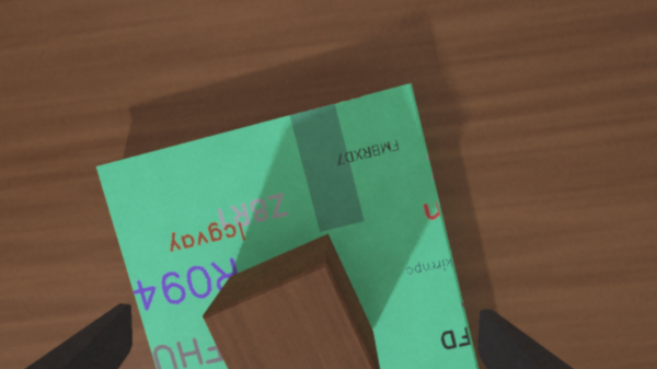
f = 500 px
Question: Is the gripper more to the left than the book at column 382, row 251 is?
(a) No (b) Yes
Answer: b

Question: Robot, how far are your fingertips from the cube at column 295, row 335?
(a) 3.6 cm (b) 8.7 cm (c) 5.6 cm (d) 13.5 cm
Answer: a

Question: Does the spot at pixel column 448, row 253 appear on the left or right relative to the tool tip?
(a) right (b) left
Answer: a

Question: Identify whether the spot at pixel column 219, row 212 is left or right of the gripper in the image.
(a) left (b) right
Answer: a

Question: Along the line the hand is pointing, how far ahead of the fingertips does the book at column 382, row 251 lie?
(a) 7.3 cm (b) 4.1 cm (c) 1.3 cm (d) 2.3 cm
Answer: a

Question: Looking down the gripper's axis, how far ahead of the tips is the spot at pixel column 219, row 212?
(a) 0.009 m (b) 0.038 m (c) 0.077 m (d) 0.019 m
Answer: c

